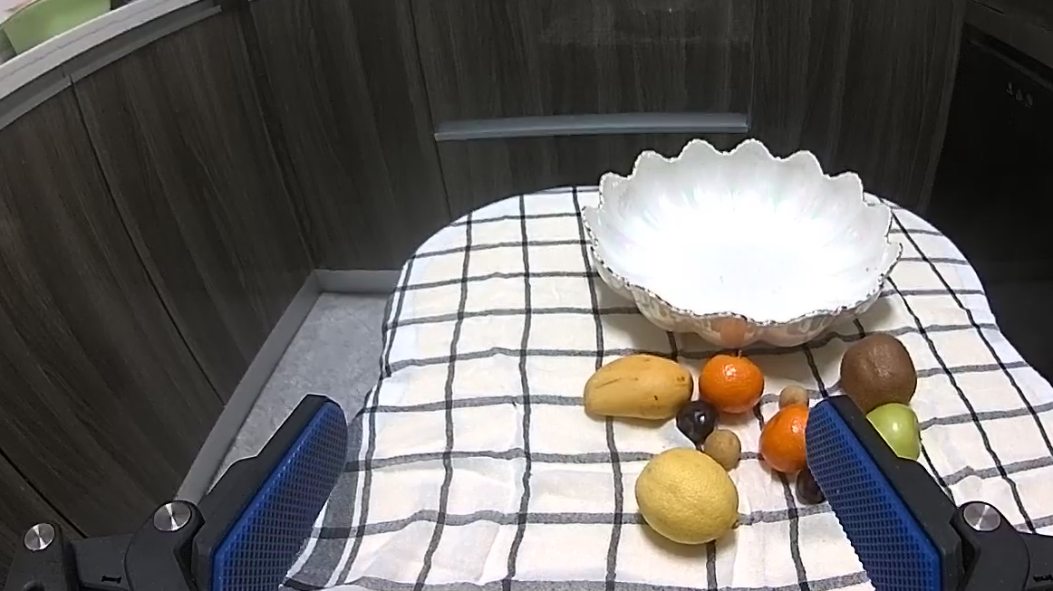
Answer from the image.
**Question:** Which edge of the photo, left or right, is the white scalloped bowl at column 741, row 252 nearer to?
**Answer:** Right.

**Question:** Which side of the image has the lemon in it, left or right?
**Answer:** Right.

